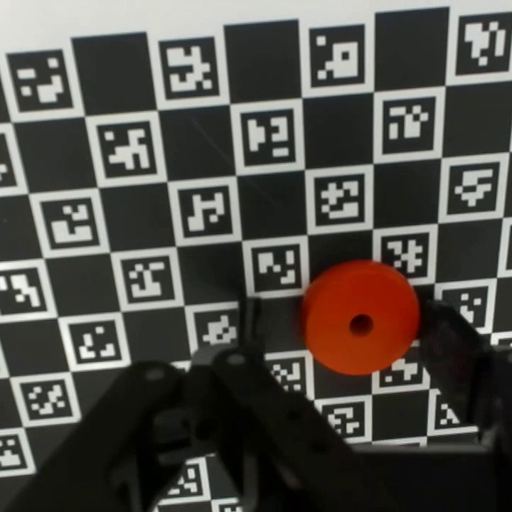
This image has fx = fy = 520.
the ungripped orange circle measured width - 4 cm
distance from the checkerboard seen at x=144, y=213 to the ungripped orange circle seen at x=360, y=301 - 7 cm
